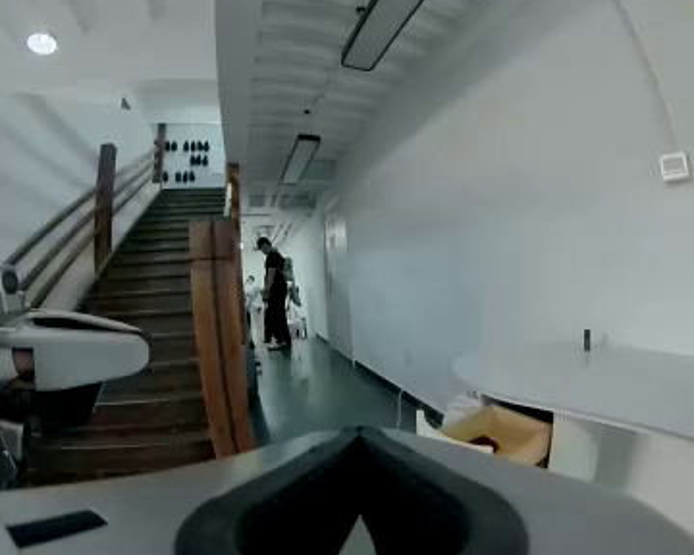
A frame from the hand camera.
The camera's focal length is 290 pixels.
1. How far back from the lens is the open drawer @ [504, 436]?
752 mm
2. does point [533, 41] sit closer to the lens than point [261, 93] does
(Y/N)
Y
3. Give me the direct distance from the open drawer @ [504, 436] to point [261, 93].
2742 mm
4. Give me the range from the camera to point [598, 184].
840 mm
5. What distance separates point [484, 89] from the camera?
1314 mm
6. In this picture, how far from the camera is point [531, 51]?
1006 mm
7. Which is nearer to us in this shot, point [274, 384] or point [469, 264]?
point [469, 264]
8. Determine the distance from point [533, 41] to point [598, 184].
769 mm
